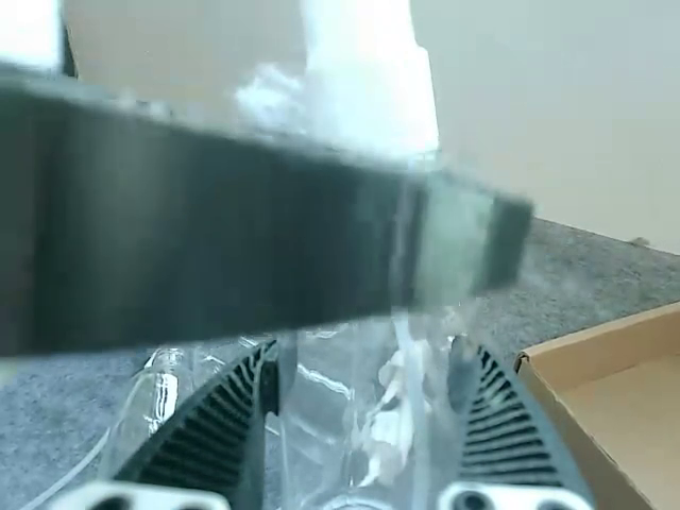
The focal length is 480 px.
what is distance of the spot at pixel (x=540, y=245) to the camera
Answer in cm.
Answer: About 41.3 cm from the camera.
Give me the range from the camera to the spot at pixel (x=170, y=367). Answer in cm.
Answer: Somewhere near 27.2 cm.
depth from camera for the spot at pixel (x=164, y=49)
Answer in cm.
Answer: It's roughly 58.0 cm from the lens.
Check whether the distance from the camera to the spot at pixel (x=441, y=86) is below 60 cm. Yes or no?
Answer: yes
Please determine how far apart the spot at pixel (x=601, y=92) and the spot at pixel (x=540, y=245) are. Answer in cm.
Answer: My estimate is 13.0 cm.
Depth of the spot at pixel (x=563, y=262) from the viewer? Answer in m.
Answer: Maybe 0.393 m.
